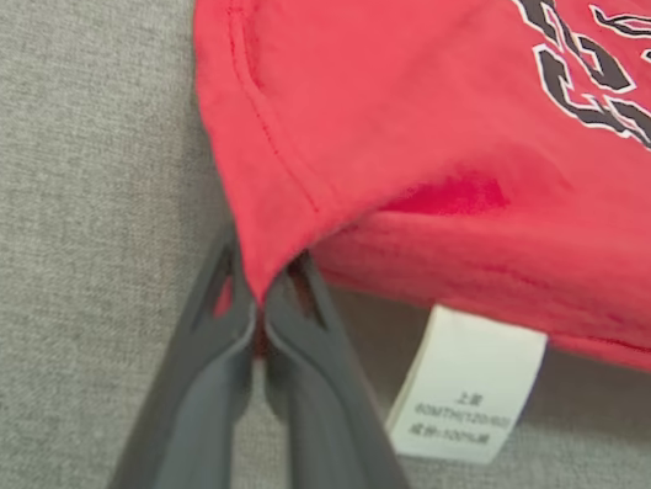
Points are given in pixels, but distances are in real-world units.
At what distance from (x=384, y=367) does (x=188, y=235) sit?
6.0cm

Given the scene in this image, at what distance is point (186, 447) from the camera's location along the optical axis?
2.55 inches

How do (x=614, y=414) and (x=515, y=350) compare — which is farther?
(x=614, y=414)

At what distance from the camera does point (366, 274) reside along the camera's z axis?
0.12m

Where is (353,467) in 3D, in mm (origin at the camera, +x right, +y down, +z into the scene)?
(3, 24, 67)

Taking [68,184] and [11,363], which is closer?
[11,363]

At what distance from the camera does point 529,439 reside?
0.17 metres

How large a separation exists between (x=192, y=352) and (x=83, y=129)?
0.324ft

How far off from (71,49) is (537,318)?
0.457 feet

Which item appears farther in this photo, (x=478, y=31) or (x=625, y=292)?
(x=478, y=31)

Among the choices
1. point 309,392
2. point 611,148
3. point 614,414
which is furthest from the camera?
point 611,148

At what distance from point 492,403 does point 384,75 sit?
0.12 m

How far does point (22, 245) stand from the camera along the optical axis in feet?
0.43

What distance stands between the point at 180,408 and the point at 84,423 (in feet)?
0.22

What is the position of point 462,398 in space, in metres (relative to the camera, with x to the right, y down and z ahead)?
(0.027, 0.030, 0.125)

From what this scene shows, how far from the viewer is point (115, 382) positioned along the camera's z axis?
0.418ft

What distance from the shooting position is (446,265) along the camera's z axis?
0.12m

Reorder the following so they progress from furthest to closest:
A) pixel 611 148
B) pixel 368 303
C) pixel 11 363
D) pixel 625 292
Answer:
pixel 611 148 → pixel 368 303 → pixel 625 292 → pixel 11 363

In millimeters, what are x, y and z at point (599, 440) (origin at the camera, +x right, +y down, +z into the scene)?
(77, 56, 185)

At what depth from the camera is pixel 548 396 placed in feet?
0.60

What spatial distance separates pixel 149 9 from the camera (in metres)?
0.18

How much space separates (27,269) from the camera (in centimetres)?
12.8
